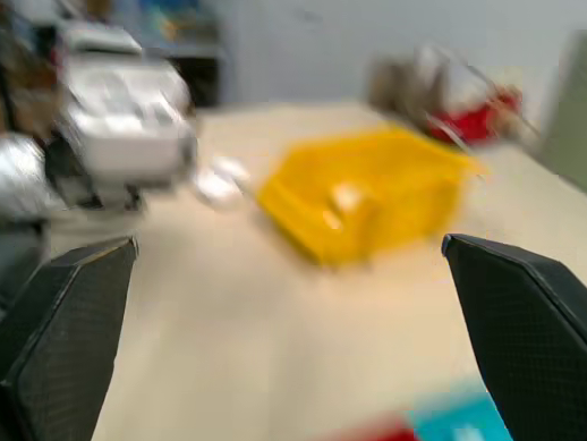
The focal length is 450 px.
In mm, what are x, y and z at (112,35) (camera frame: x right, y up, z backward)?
(-113, 115, -271)

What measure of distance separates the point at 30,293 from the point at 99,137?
0.151 m

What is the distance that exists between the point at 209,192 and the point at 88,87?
30.1 centimetres

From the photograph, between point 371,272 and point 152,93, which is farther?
point 371,272

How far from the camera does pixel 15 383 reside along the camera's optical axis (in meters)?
0.052

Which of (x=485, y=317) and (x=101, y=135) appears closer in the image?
(x=485, y=317)

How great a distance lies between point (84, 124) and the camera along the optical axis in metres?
0.197

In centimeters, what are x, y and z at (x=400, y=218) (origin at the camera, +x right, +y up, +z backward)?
(9.5, 0.2, -40.6)

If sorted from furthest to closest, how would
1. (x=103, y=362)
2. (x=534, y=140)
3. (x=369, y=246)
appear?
(x=534, y=140), (x=369, y=246), (x=103, y=362)

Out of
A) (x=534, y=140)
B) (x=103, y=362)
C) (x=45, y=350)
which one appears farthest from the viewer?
(x=534, y=140)

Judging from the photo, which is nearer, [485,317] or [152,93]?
[485,317]

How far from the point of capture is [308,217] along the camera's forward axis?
404 millimetres

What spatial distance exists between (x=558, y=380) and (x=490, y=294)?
21 millimetres

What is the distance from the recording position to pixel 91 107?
0.199 metres

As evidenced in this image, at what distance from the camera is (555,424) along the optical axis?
6.7 centimetres

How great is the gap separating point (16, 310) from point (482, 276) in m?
0.081

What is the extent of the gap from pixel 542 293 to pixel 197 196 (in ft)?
1.594

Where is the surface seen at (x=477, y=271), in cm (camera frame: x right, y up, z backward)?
(3.6, -1.0, -9.1)

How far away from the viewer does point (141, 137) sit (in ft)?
0.680

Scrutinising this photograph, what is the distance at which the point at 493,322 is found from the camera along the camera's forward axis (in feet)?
0.274

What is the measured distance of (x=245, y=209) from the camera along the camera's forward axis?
1.673ft

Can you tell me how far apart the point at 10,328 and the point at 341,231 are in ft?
1.061

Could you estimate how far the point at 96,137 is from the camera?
199 mm
